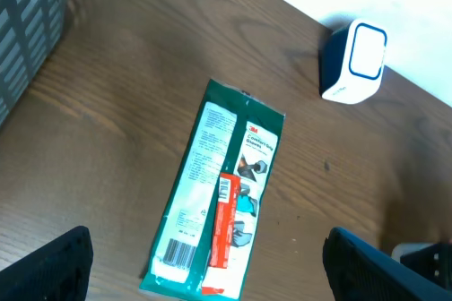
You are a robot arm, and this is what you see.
The estimated width of the white barcode label at (180, 251) is 36mm.
The 3D distance between the white barcode label at (180, 251) and the green pack at (238, 126) comes to 191mm.
Measured from the camera, the green pack at (238, 126) is 435mm away.
